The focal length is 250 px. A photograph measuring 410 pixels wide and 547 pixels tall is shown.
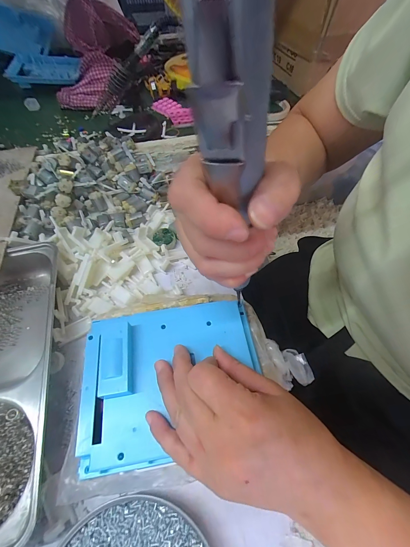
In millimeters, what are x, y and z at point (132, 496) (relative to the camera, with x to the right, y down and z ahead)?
(-59, 182, 201)

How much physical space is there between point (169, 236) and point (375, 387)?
13.75 inches

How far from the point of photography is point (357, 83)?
0.714 ft

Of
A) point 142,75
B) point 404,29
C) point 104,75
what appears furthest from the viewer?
point 142,75

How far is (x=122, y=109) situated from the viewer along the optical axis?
53.6cm

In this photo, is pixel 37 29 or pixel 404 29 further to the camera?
pixel 37 29

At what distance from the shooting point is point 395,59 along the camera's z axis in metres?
0.185

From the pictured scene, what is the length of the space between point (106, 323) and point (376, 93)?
31.1 centimetres

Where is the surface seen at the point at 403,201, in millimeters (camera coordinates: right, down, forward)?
(147, -53, 183)

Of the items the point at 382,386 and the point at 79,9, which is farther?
the point at 79,9

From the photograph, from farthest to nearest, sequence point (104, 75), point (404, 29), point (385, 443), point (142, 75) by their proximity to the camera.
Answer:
point (142, 75), point (104, 75), point (385, 443), point (404, 29)

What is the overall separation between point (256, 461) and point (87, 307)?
0.244 metres

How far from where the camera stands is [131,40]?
726mm

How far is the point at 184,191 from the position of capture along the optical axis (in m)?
0.126

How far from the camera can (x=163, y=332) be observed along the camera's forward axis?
23.8cm

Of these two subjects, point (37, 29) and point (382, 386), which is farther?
point (37, 29)

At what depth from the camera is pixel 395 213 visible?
18.9cm

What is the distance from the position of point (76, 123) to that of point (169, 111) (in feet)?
0.642

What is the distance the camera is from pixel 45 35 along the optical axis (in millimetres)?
628

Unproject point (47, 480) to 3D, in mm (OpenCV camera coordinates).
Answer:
(-142, 187, 222)

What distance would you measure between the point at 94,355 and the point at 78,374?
7.1cm

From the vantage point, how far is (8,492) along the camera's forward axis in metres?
0.196

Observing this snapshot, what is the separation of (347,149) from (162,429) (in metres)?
0.363
